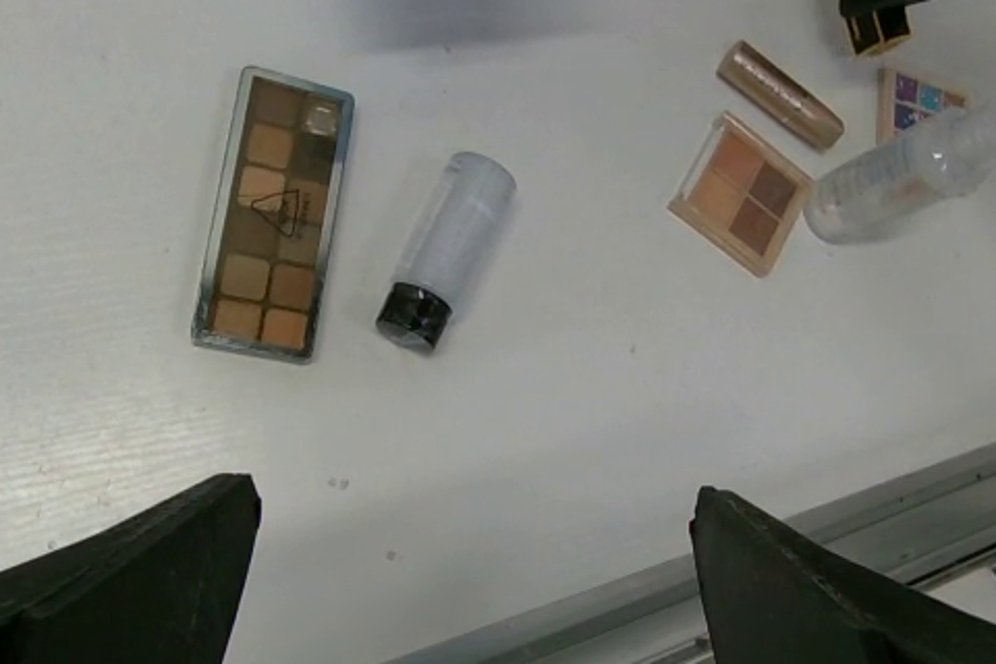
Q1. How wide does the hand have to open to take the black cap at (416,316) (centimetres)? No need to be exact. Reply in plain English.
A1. Edge to edge, the black cap at (416,316) spans 3 centimetres.

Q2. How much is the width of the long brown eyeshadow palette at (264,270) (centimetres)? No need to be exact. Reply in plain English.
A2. The long brown eyeshadow palette at (264,270) is roughly 5 centimetres across.

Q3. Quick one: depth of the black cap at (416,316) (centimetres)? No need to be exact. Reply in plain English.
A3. The z-distance from the camera to the black cap at (416,316) is 36 centimetres.

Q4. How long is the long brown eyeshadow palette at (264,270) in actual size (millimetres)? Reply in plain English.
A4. Measured end to end, the long brown eyeshadow palette at (264,270) is approximately 130 millimetres.

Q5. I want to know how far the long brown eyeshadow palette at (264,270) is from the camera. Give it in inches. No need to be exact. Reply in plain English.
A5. In this image, the depth of the long brown eyeshadow palette at (264,270) is roughly 14 inches.

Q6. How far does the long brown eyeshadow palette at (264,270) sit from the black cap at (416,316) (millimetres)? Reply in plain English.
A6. The straight-line distance between the black cap at (416,316) and the long brown eyeshadow palette at (264,270) is 71 millimetres.

